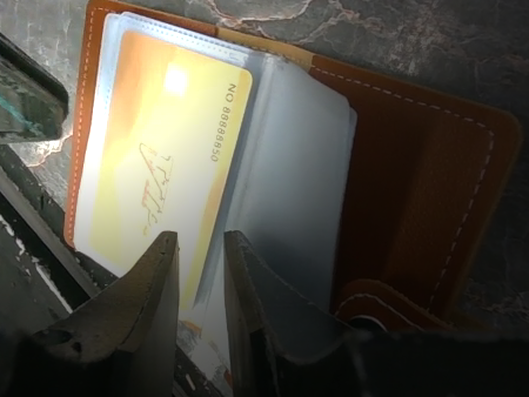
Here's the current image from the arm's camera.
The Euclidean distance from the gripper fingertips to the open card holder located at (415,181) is 6.1 cm.
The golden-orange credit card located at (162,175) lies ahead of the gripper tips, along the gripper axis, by 2.7 cm.
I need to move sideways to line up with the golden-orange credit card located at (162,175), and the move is 1.3 cm to the left.
